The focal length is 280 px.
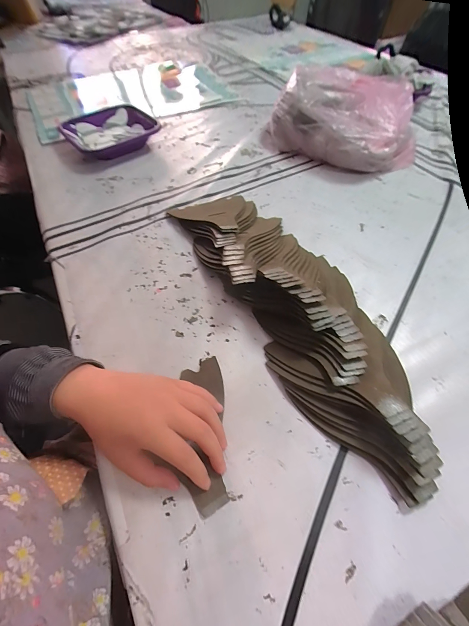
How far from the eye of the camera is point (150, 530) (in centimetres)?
24.9

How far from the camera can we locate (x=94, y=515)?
0.278m

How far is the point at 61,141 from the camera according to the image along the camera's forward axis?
647 millimetres

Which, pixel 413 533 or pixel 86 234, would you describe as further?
pixel 86 234

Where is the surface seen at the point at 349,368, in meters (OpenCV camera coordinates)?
(0.120, 0.058, 0.291)

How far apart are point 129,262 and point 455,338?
1.523 ft

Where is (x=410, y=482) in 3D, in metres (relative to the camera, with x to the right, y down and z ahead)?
(0.159, 0.153, 0.252)

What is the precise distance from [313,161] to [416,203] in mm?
226

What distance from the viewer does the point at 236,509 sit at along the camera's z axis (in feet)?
0.840

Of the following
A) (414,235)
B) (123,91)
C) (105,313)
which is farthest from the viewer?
(123,91)

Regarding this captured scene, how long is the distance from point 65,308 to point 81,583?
0.302 m

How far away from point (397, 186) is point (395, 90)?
264 millimetres

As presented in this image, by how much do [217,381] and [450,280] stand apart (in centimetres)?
36.5

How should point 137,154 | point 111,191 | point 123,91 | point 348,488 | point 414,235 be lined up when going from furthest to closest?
point 123,91
point 137,154
point 111,191
point 414,235
point 348,488

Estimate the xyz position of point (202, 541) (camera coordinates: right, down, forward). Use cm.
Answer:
(-2.8, 20.0, 24.4)

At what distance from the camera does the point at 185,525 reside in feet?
0.822

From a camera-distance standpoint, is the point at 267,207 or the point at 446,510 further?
the point at 267,207

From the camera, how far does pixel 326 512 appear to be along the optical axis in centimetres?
25.2

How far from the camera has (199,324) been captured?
369 mm

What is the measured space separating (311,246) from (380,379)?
242 millimetres

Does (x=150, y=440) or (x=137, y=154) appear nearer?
(x=150, y=440)

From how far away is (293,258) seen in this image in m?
0.389

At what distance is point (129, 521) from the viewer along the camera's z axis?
25.3cm
